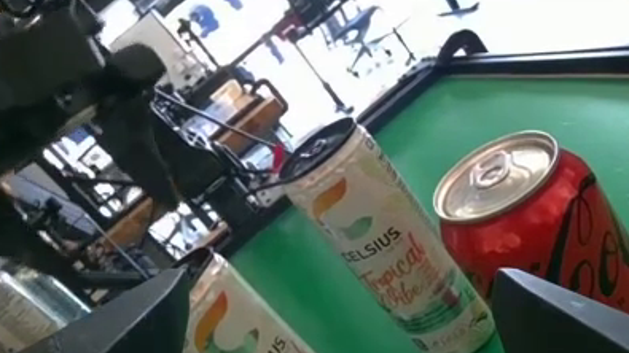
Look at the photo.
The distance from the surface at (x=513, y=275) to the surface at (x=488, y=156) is 138 mm.
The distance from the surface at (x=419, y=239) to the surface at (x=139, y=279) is 575 mm.
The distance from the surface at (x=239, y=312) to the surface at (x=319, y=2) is 3674 mm.
